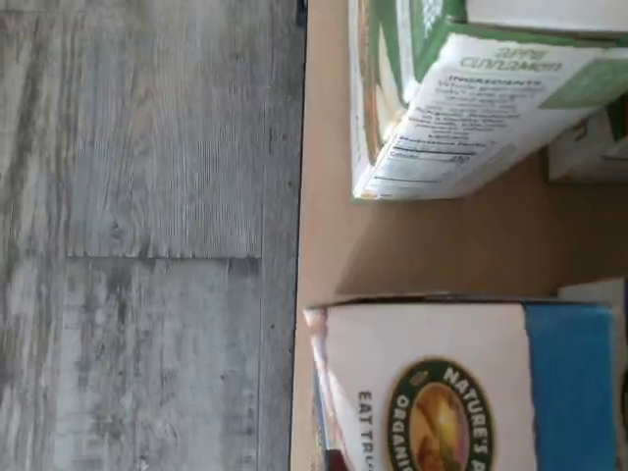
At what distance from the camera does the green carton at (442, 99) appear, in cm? about 17.6 cm
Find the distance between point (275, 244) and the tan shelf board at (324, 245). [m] about 0.086 m
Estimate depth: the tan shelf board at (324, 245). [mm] about 333 mm
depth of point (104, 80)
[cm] about 42.6 cm
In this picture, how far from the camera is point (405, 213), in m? about 0.336 m
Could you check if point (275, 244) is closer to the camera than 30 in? yes
